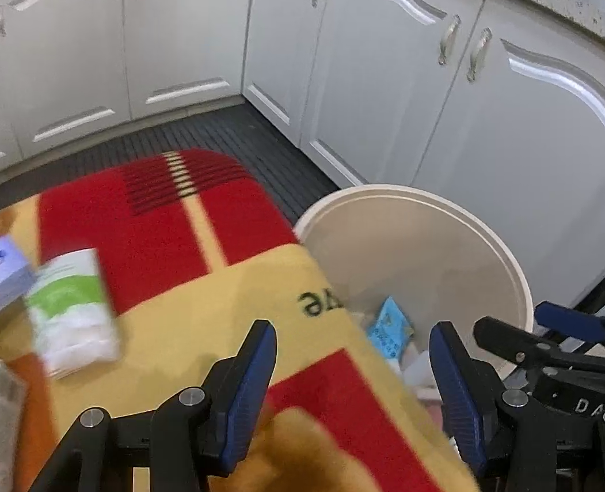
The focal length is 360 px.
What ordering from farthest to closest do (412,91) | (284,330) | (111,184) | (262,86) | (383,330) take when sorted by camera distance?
(262,86) > (412,91) > (383,330) > (111,184) > (284,330)

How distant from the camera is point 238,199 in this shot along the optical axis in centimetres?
27.3

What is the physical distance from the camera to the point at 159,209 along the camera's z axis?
256 millimetres

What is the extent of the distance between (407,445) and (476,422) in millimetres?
117

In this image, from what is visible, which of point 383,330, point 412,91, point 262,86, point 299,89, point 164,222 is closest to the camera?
point 164,222

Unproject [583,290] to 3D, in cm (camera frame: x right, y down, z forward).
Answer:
(49.4, 8.0, 48.3)

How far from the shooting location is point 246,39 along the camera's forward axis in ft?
3.87

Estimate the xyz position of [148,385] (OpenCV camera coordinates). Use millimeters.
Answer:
(-86, 74, 171)

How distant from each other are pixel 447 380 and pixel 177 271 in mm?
180

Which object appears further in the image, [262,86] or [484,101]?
[262,86]

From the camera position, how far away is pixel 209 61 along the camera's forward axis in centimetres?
117.7

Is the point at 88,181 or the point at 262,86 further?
the point at 262,86

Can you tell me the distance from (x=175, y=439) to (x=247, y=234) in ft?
0.62

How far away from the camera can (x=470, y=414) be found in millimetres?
71

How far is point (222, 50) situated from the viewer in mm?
1170

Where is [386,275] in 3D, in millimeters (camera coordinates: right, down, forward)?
(123, 43, 512)

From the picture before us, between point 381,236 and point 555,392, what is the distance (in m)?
0.35

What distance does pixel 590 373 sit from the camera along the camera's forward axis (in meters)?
0.11

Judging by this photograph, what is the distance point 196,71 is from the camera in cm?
117.7

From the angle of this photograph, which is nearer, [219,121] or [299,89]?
[299,89]

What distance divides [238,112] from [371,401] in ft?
4.47

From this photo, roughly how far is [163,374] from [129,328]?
0.04 m

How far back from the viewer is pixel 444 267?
452 millimetres
